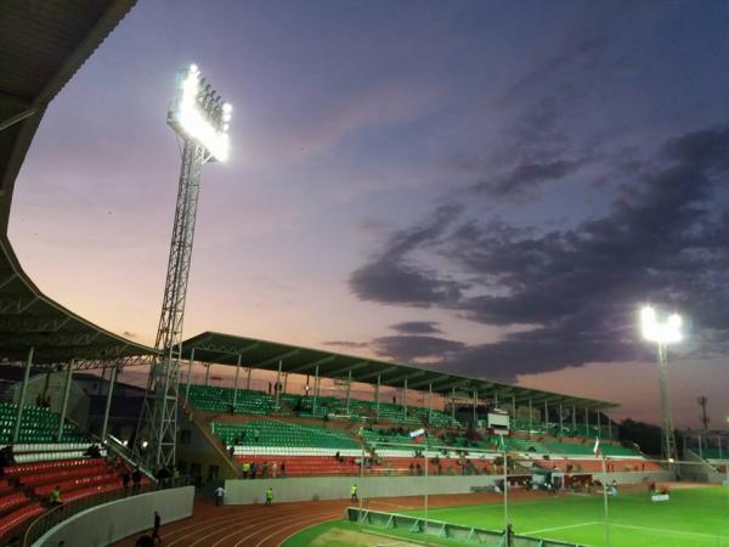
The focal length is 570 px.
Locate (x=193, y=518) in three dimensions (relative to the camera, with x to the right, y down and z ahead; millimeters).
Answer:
(-9397, 13477, 31141)

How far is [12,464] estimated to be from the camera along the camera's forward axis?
25.2 m

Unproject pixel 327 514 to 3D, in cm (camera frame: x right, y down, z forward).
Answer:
(-237, 1541, 3616)

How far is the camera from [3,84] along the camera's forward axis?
1005 cm

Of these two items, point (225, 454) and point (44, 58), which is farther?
point (225, 454)

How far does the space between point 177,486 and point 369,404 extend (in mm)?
42211

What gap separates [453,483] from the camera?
54750 millimetres

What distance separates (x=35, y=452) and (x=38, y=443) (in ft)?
6.62

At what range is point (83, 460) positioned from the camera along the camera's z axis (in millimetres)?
30359

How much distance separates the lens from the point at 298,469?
148ft

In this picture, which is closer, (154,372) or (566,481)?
(154,372)

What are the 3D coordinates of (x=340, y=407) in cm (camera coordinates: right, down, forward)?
(-279, 1583, 6669)

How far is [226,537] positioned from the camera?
26766mm

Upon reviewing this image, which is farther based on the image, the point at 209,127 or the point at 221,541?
the point at 209,127

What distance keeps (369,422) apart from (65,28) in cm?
5792

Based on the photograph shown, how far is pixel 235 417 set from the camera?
49094 millimetres

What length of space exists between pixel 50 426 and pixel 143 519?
11.1 m

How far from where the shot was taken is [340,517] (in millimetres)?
35281

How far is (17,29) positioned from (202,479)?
38774 millimetres

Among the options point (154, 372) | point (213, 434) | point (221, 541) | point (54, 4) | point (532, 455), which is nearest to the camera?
point (54, 4)

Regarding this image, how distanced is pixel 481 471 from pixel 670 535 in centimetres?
2758

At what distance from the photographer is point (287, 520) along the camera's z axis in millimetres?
33000

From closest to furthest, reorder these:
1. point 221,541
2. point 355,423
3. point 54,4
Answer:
point 54,4
point 221,541
point 355,423
